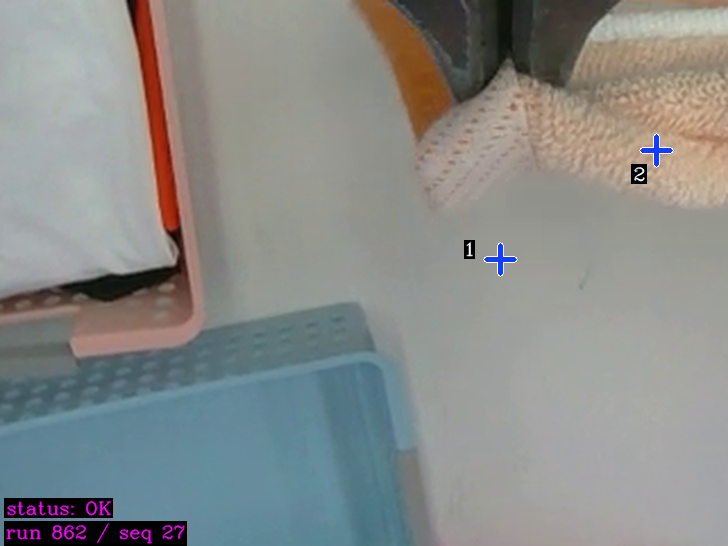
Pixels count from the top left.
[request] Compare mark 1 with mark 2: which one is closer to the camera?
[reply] mark 2
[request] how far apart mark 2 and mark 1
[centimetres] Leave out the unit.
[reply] 45.4
